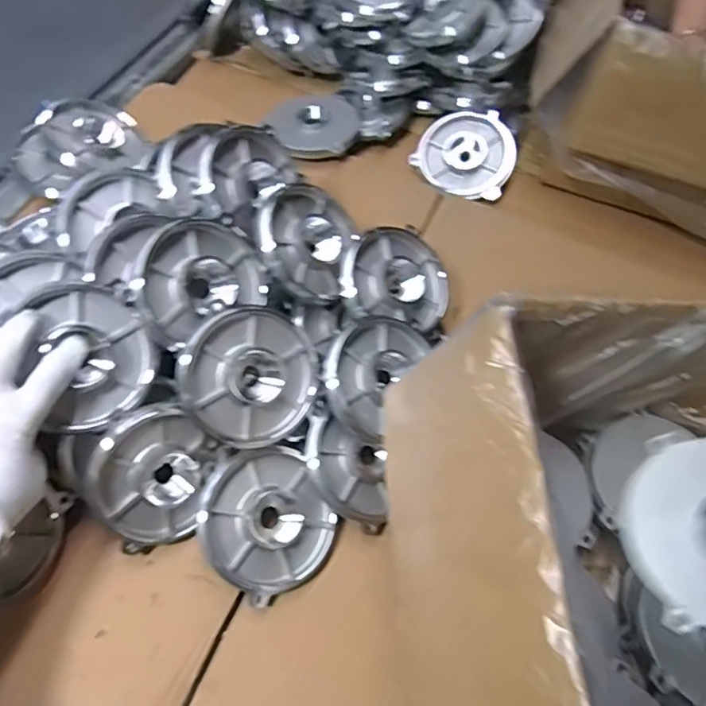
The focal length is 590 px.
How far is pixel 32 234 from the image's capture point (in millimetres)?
573

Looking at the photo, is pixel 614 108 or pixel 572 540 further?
pixel 614 108

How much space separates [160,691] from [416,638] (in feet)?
0.690

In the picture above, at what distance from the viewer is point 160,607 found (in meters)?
0.467

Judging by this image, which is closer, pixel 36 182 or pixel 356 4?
pixel 36 182

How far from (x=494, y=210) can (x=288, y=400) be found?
1.304ft

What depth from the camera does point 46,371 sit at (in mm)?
413

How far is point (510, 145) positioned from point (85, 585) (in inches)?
26.15

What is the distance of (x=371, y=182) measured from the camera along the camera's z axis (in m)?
0.729

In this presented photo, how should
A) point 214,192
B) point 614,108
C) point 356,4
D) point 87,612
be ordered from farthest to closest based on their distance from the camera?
point 356,4 → point 614,108 → point 214,192 → point 87,612

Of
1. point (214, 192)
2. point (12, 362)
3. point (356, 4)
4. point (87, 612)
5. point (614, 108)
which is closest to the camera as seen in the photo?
point (12, 362)

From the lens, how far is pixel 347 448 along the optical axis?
0.510m

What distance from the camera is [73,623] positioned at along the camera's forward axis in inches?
17.83

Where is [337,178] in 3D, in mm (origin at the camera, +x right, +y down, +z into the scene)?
(-19, -211, 712)

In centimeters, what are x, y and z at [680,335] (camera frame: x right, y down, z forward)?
(23.2, -1.2, 41.8)

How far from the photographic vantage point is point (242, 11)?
0.808m

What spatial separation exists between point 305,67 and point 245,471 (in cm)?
61.2

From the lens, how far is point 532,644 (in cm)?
28.7

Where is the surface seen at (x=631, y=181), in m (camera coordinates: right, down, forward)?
(0.325, -0.200, 0.689)

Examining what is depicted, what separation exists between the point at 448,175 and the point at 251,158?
0.992ft

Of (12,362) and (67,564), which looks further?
(67,564)

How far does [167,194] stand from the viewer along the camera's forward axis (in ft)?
1.727

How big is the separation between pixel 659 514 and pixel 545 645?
13.1cm
